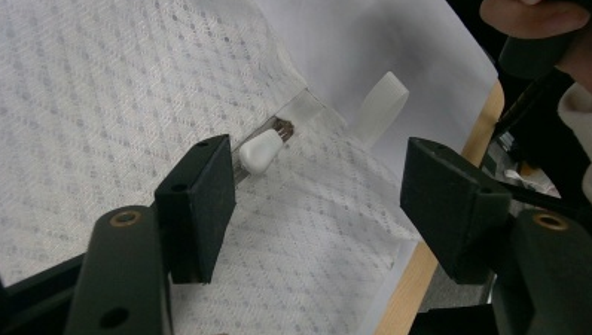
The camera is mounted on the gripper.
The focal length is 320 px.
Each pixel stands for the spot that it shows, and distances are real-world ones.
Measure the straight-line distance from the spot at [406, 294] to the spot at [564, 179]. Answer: 60.8 in
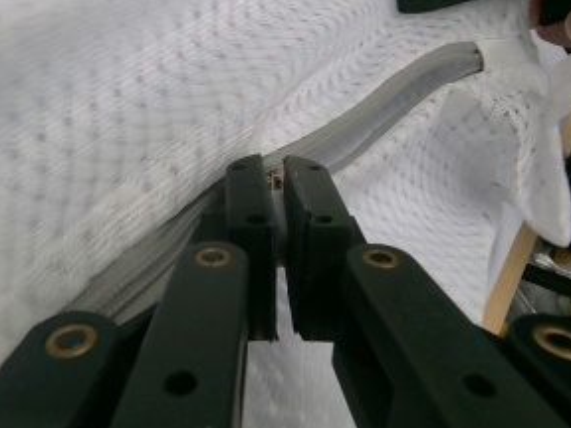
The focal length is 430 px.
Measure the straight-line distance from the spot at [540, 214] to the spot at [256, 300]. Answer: 4.9 in
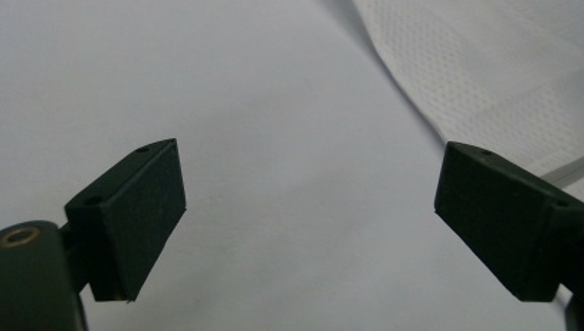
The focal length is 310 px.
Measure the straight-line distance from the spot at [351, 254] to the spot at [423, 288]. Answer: 1.6 in
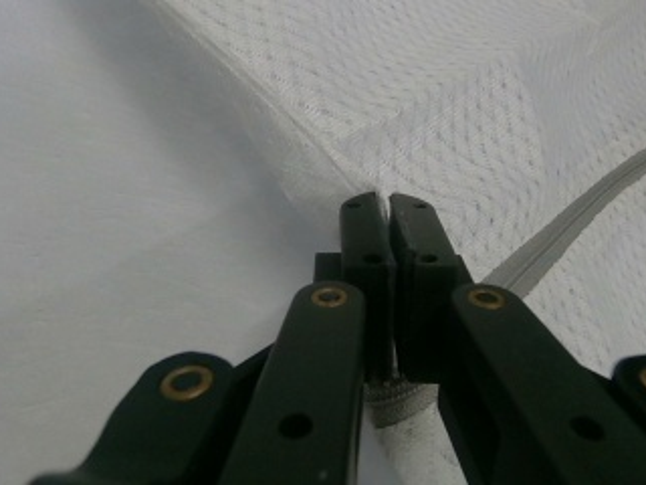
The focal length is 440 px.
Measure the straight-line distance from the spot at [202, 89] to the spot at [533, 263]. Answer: 5.1 in
